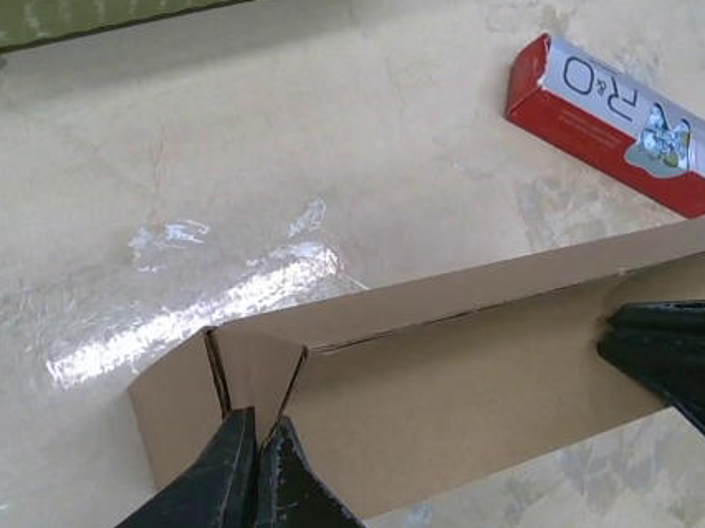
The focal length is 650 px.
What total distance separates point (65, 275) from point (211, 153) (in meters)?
0.11

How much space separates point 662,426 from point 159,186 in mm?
381

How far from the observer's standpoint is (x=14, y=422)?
0.963ft

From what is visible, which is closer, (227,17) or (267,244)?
(267,244)

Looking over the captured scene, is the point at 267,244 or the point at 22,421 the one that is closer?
the point at 22,421

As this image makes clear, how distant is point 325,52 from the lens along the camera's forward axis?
424mm

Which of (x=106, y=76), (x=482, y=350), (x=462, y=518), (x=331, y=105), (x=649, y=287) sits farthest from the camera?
(x=331, y=105)

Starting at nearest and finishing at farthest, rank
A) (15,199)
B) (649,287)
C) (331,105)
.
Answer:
(649,287)
(15,199)
(331,105)

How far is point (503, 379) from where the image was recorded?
0.655 ft

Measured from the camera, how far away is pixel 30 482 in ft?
0.95

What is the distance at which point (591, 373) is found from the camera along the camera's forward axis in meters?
0.21

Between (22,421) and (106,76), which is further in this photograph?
(106,76)

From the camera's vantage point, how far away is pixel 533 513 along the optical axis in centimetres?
40.4

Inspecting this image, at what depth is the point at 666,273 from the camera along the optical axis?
0.742 ft

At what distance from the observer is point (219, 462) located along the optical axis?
103 mm

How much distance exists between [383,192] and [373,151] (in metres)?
0.03

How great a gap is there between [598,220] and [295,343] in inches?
15.93

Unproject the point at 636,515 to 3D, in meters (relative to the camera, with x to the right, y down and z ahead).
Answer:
(0.191, 0.170, 0.438)

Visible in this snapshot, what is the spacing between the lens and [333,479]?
6.62 inches

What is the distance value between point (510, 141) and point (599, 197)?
8.4 centimetres

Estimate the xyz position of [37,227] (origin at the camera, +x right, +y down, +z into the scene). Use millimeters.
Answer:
(-162, -19, 321)

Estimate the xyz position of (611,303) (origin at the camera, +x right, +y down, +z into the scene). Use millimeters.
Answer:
(87, 14, 225)

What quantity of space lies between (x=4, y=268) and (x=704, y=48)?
0.58m
